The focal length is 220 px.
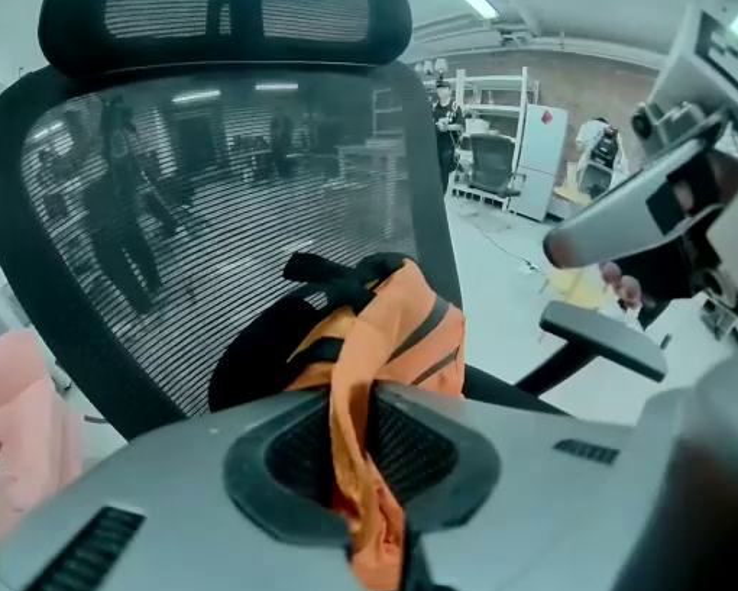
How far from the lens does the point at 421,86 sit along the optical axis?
0.251m

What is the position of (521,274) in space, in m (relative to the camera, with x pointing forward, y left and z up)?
(1.648, -1.275, 0.150)

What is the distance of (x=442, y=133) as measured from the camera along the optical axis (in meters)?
2.416

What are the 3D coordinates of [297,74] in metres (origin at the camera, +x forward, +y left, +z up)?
(0.161, 0.074, 0.240)

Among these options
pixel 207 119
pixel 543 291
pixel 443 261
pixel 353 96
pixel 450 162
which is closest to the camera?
pixel 207 119

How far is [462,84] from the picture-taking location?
234.5 cm

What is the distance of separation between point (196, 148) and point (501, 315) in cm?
158.8

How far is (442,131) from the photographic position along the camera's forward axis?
2.384m

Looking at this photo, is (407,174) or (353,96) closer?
(353,96)

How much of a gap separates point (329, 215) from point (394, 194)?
0.109 metres

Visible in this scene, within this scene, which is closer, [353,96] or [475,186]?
[353,96]

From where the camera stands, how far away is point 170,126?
4.43 inches

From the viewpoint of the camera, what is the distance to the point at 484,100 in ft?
8.329

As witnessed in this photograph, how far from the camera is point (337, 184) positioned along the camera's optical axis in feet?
0.782

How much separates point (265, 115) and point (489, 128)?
412.7 centimetres

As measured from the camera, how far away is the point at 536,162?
2282mm

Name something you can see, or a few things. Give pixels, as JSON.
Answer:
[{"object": "cloth", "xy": [374, 477]}, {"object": "headrest", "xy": [222, 7]}, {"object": "armrest", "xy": [602, 338]}]

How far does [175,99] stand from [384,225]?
280 millimetres
